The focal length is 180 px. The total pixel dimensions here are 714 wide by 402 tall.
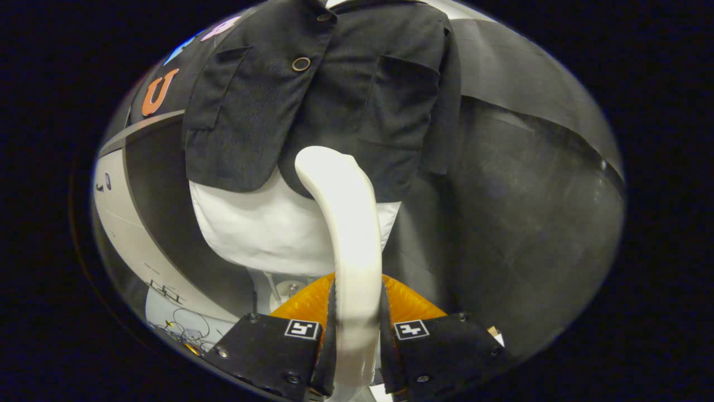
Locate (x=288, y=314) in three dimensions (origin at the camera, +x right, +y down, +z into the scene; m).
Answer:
(-0.041, 0.071, 0.074)

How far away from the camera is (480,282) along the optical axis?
1.017 feet

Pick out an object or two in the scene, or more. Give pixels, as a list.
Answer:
- white mannequin torso [262, 229]
- white stand pole [273, 287]
- round button [301, 63]
- dark button-front jacket [329, 94]
- white garment steamer [348, 223]
- pale wall panel [128, 223]

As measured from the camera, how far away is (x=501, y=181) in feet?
0.93

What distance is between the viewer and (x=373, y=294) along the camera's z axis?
0.340 feet

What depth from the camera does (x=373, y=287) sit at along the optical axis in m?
0.11

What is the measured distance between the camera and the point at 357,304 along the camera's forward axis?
98 mm

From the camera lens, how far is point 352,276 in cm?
10.8

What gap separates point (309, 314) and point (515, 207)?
1.254 ft

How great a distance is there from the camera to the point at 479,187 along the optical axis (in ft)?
1.09

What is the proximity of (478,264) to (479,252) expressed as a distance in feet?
0.12

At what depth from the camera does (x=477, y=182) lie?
1.102ft

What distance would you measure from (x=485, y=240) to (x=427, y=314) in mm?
337

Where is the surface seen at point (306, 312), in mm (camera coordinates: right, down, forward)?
(-31, 71, 80)

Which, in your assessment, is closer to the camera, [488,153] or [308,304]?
[308,304]

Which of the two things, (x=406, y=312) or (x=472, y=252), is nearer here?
(x=406, y=312)

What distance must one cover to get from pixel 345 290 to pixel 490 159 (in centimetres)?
38.8

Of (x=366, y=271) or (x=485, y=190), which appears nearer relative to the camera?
(x=366, y=271)
